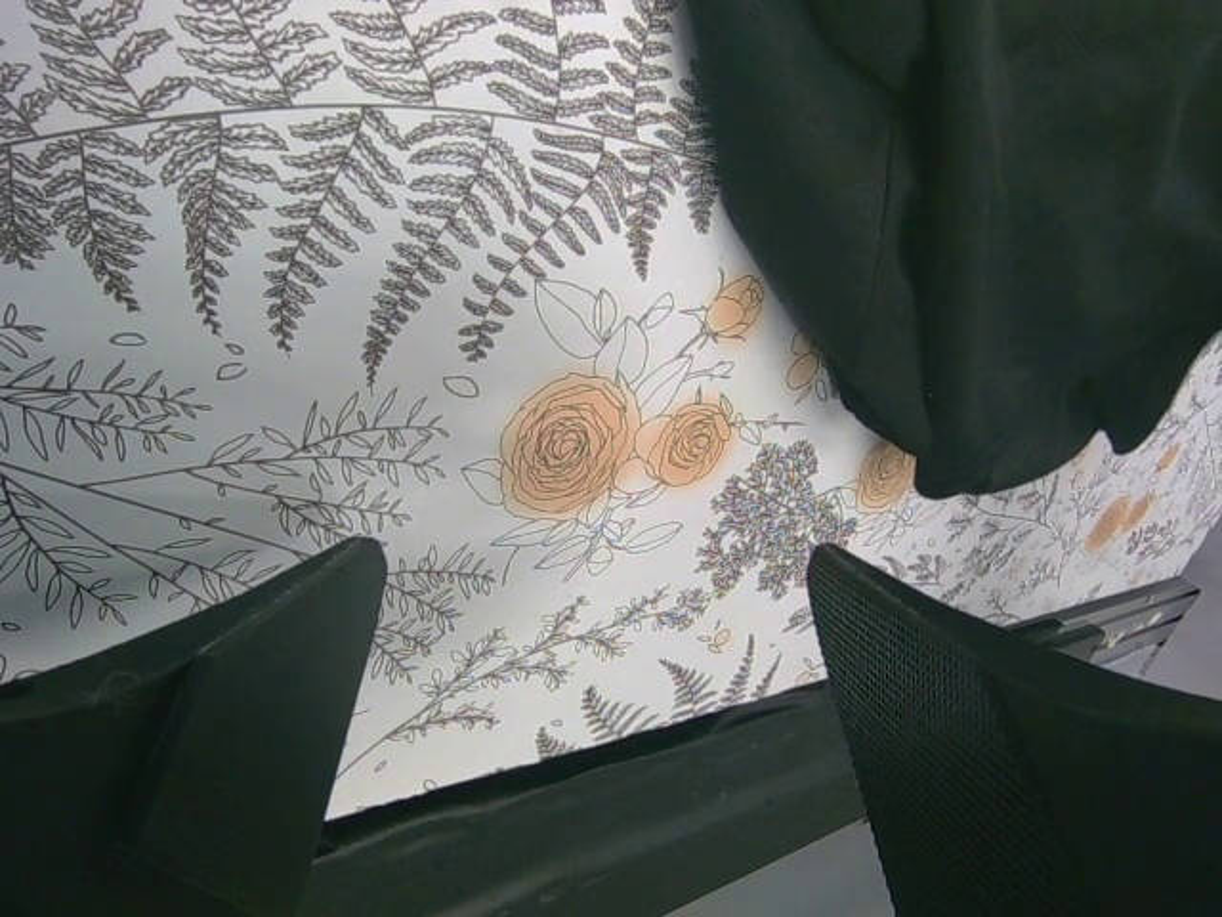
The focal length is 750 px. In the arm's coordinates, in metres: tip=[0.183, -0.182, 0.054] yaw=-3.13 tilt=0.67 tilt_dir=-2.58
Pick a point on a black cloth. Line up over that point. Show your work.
Black cloth: at (974, 186)
Spot straight below the gripper: (496, 468)
Error right in the image ≈ 0.106 m
Error up in the image ≈ 0.060 m
Image right, in the arm's axes = (cos(yaw), sin(yaw)) = (cos(-3.13), sin(-3.13)) = (-1.000, -0.012)
Image up, in the arm's axes = (-sin(yaw), cos(yaw)) = (0.012, -1.000)
Move = error right * image right + error up * image up = 0.106 * (-1.000, -0.012) + 0.060 * (0.012, -1.000) = (-0.105, -0.061) m
Target = tip + move = (0.183, -0.182) + (-0.105, -0.061) = (0.078, -0.243) m
Distance to move = sqrt((-0.105)^2 + (-0.061)^2) = 0.121 m
Lined up before moving (within 0.02 m)? 0.121 >= 0.02, so no
